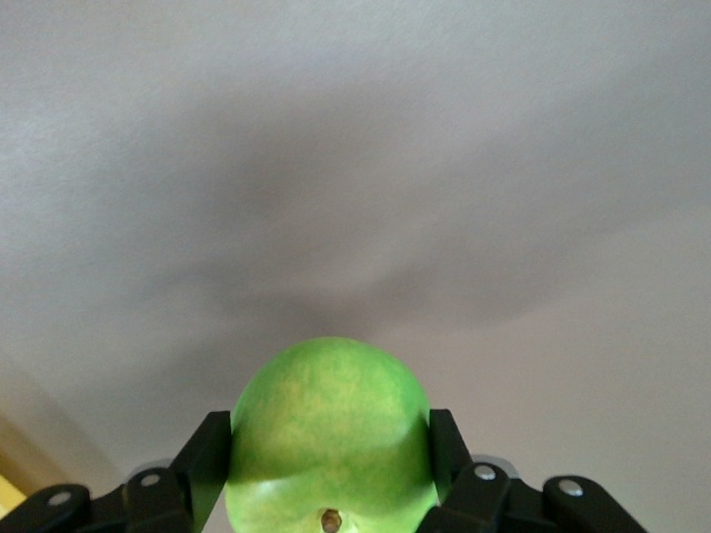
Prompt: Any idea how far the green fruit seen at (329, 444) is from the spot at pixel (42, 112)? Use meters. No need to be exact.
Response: about 0.21 meters

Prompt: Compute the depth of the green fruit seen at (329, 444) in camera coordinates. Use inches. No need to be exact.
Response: about 5 inches

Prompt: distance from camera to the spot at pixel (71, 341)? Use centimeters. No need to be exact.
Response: about 27 centimeters

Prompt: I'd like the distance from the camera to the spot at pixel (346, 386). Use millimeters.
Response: about 147 millimeters

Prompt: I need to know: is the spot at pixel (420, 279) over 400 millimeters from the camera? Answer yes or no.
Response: no

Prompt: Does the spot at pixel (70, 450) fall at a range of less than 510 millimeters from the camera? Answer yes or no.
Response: yes

